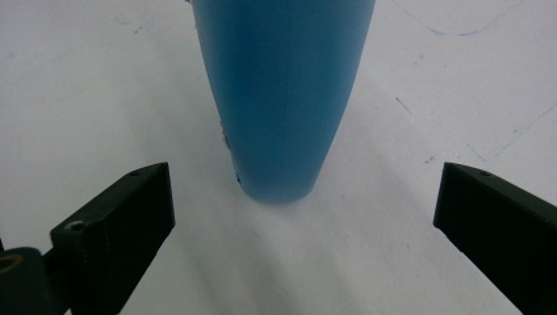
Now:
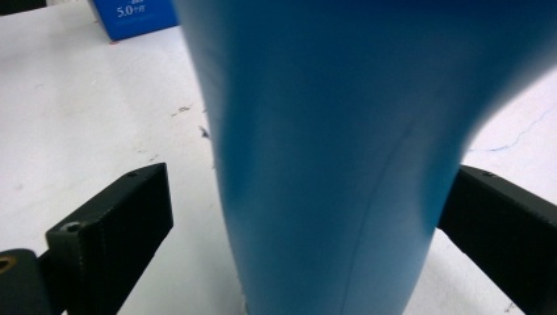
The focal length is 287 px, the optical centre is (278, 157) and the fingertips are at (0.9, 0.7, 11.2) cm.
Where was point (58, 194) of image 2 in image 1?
[52, 63]
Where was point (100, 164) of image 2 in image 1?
[86, 35]
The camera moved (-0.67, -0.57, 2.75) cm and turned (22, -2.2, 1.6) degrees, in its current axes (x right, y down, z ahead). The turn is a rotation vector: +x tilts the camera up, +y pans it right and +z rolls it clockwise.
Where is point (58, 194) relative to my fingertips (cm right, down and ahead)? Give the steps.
In image 1: (52, 63)
Lens distortion: small
With the camera's turn undone = (52, 63) rotated by (-22, 2.2, -1.6) degrees = (78, 183)
Parallax in x = 78 - 58 = 20 px
Pixels from centre = 78 - 278 = -200 px
Depth = (focal length × move right - pixels from centre × move ahead) / parallax = (287 × (-0.67) - (-200) × 2.75) / 20 = (-192.29 - (-550)) / 20 = 357.71 / 20 = 17.9 cm
Right of the camera ≈ -13.9 cm
Down from the camera ≈ 2.4 cm
From the fingertips = (right, down, depth) - fingertips = (-13.9, 2.4, 17.9) - (0.9, 0.7, 11.2) = (-14.8, 1.7, 6.7) cm
Between the fingers? no
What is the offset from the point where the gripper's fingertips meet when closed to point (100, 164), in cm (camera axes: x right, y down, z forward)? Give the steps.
In image 1: (86, 35)
Lens distortion: small, but there's too little parallax to triangulate reliably
Estimated depth ≈ 20.6 cm
Right of the camera ≈ -12.9 cm
Down from the camera ≈ 0.6 cm
From the fingertips = (right, down, depth) - fingertips = (-12.9, 0.6, 20.6) - (0.9, 0.7, 11.2) = (-13.8, -0.1, 9.4) cm
Between the fingers? no
